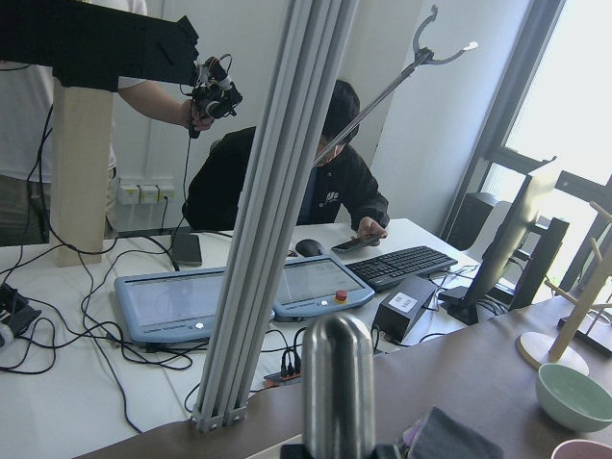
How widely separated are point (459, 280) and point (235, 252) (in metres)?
1.084

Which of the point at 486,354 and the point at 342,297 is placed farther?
the point at 342,297

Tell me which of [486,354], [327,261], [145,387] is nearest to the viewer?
[145,387]

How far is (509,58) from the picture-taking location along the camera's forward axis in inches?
105.76

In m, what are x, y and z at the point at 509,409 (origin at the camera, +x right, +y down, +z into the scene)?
(0.349, 0.309, 0.764)

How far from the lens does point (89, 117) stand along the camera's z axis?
0.898m

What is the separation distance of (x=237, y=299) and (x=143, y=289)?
20.67 inches

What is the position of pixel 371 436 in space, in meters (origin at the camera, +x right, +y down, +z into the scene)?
(0.020, 0.061, 0.132)

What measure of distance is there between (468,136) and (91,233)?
241.0cm

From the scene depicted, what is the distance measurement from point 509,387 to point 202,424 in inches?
22.33

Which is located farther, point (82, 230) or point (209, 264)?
point (209, 264)

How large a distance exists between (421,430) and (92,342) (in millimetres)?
593

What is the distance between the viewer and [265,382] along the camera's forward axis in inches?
32.22

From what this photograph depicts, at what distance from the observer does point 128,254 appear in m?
1.110

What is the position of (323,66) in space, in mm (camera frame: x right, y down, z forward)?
(17, -151, 417)

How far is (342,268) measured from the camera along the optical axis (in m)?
1.238

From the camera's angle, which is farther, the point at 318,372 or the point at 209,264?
the point at 209,264

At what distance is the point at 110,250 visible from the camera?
3.625 ft

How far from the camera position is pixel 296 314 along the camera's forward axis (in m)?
1.004

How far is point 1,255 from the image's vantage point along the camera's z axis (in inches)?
38.99

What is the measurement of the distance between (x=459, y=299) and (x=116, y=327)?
0.859 meters

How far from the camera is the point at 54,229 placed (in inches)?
38.69

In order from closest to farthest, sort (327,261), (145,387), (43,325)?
(145,387)
(43,325)
(327,261)
